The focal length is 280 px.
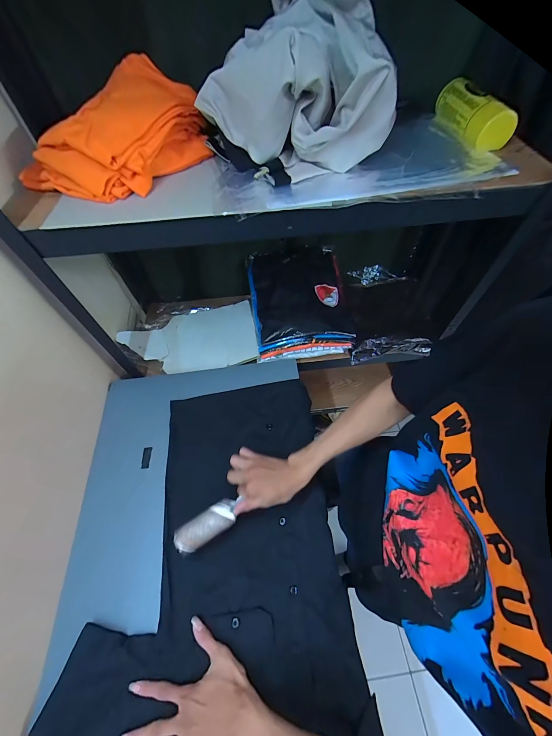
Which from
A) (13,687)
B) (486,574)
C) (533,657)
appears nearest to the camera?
(533,657)

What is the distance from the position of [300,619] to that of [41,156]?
892 mm

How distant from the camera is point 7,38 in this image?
1.481ft

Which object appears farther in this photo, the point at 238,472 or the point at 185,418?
the point at 185,418

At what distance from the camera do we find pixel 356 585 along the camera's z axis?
550 mm

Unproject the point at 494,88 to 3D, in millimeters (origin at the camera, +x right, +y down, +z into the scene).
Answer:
(386, -494, 497)

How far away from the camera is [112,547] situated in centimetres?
58.1

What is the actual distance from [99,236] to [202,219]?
16.6 centimetres

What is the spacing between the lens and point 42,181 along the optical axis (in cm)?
48.2

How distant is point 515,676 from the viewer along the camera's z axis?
0.662 ft

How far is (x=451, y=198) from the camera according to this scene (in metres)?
0.435

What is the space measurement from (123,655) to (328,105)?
931mm

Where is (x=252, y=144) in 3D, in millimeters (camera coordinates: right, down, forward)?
(-40, -374, 471)

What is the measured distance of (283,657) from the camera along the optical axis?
0.464m

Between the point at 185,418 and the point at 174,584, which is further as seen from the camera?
the point at 185,418

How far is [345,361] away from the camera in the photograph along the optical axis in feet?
2.877

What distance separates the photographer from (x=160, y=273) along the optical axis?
90.5cm

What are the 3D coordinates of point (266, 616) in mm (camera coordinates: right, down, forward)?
(-17, 437, 494)

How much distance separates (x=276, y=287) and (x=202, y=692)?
2.742 ft

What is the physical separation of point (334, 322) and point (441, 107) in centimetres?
46.9

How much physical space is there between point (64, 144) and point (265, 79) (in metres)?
0.320

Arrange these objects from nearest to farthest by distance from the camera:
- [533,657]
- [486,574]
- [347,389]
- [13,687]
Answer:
[533,657], [486,574], [13,687], [347,389]

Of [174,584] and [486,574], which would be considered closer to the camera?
[486,574]
